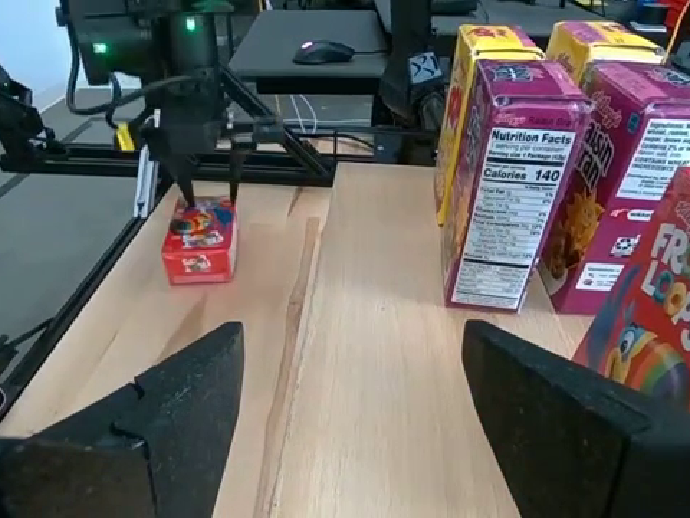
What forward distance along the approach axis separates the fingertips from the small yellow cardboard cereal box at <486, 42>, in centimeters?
The small yellow cardboard cereal box at <486, 42>: 20.6 centimeters.
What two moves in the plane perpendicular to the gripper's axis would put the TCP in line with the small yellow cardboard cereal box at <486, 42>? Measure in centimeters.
In the gripper frame, pointing the fingers straight at the small yellow cardboard cereal box at <486, 42> calls for a shift of 9.2 centimeters right and 8.0 centimeters up.
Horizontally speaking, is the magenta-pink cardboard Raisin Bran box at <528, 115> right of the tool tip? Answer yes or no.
yes
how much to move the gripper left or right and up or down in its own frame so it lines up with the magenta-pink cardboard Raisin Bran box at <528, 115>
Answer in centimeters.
To center the magenta-pink cardboard Raisin Bran box at <528, 115> on the tool axis, the gripper moves 8.1 centimeters right and 4.4 centimeters up.
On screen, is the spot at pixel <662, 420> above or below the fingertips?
In the picture, the spot at pixel <662, 420> is below the fingertips.
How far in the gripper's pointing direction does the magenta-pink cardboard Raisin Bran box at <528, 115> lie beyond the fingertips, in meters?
0.111 meters or so.
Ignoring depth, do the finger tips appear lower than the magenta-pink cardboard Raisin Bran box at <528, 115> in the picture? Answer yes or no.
Yes.
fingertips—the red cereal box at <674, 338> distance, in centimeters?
The red cereal box at <674, 338> is 9.7 centimeters away.
